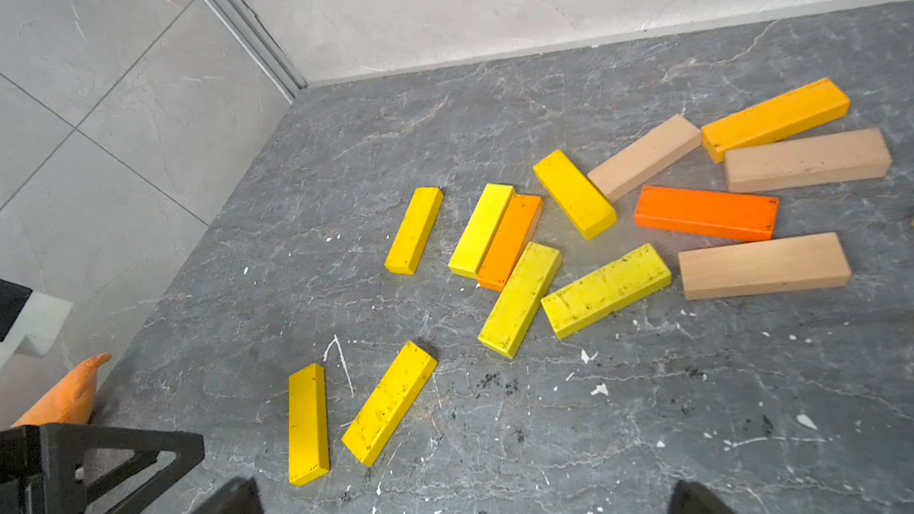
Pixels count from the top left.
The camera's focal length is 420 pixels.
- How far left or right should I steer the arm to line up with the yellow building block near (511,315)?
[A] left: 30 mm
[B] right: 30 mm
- B
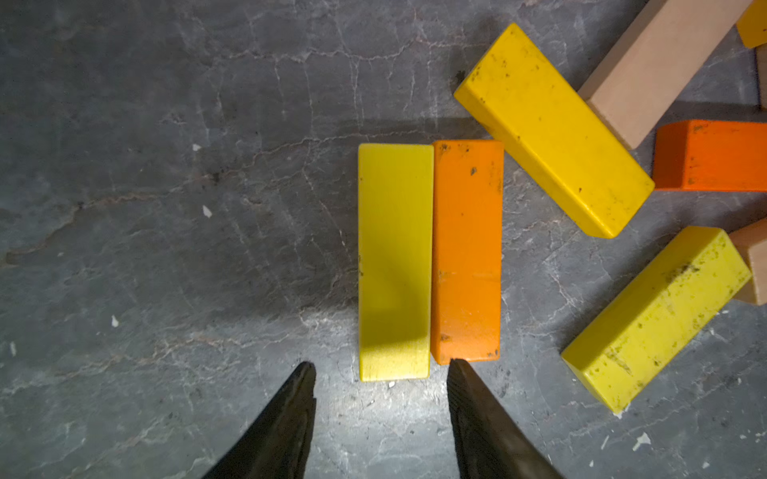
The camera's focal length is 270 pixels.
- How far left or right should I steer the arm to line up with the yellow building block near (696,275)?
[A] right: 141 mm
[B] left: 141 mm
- A
